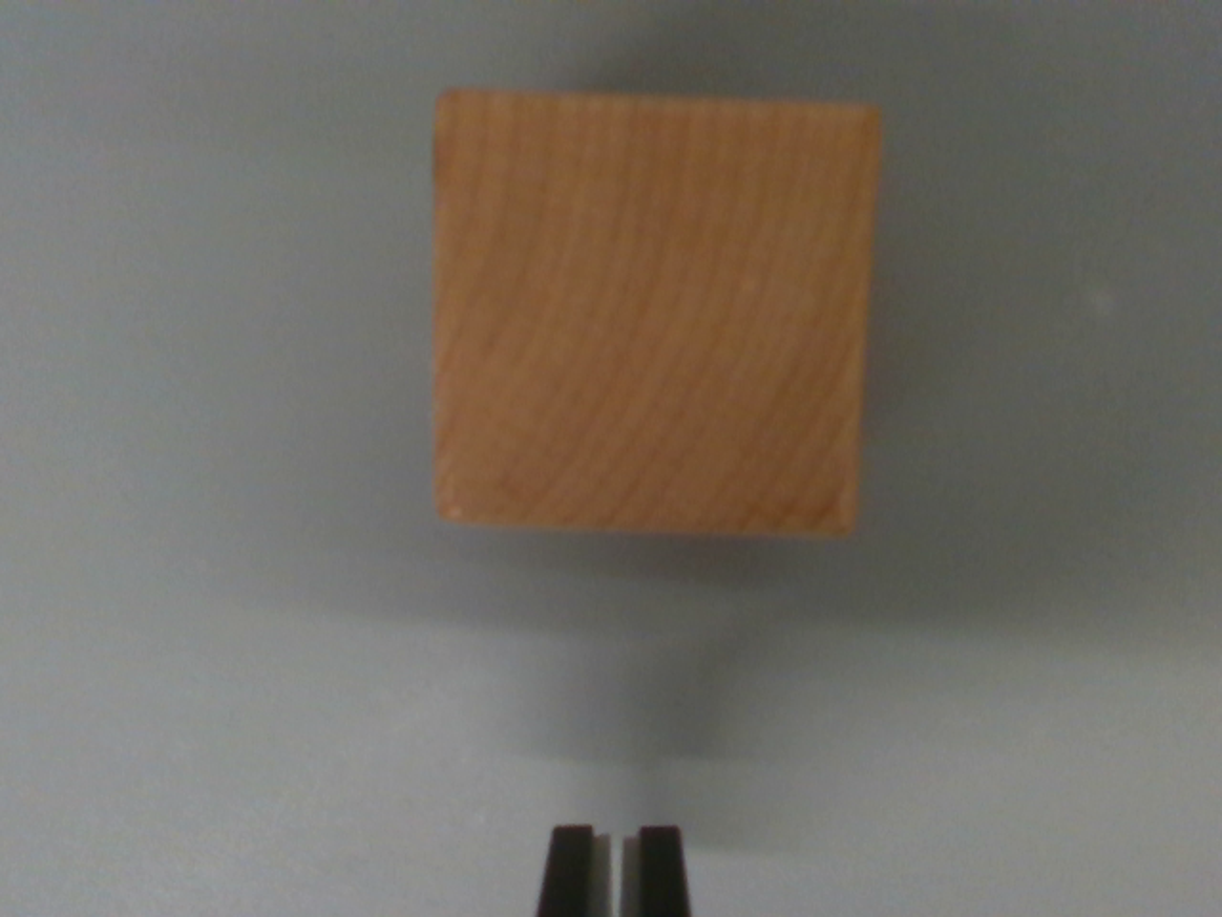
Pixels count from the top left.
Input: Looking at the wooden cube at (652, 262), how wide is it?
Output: Approximately 4.3 centimeters.
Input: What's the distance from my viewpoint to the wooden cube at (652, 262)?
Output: About 11.6 centimeters from the camera.
